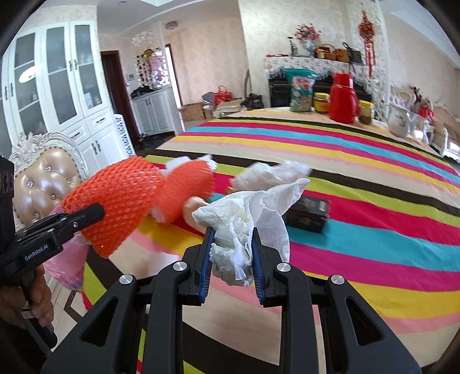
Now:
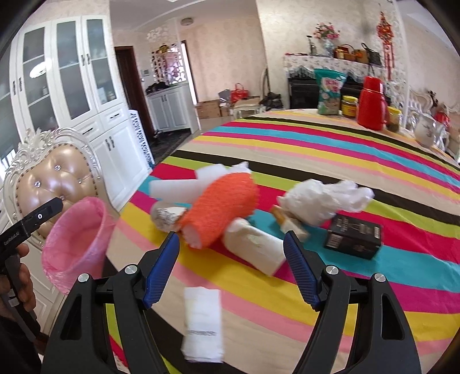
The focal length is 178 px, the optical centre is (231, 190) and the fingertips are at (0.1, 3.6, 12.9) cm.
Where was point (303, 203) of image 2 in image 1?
[249, 182]
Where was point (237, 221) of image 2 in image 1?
[193, 198]
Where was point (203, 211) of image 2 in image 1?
[164, 191]
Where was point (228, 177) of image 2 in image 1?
[187, 164]
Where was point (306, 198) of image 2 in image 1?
[251, 178]
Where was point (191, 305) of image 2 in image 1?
[151, 265]
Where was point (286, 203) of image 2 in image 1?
[237, 184]
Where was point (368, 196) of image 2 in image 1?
[303, 171]
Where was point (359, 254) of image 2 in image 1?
[308, 228]
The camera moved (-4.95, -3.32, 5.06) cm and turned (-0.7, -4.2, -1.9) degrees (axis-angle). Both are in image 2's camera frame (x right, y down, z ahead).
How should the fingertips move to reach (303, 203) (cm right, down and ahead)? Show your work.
In image 1: (249, 182)
Lens distortion: too large to triangulate
Depth by eye ≈ 23.1 cm
Right of the camera ≈ 9.9 cm
Down from the camera ≈ 1.9 cm
Offset = (right, down, depth) - fingertips = (9.9, 1.9, 23.1) - (0.1, 3.6, 12.9) = (9.8, -1.7, 10.2) cm
Would the fingertips close on that exact spot? no
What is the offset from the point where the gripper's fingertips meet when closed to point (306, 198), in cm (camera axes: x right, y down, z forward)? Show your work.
In image 1: (251, 178)
Lens distortion: too large to triangulate
Depth by eye ≈ 22.8 cm
Right of the camera ≈ 10.3 cm
Down from the camera ≈ 1.2 cm
Offset = (right, down, depth) - fingertips = (10.3, 1.2, 22.8) - (0.1, 3.6, 12.9) = (10.2, -2.4, 9.9) cm
Would the fingertips close on that exact spot? no
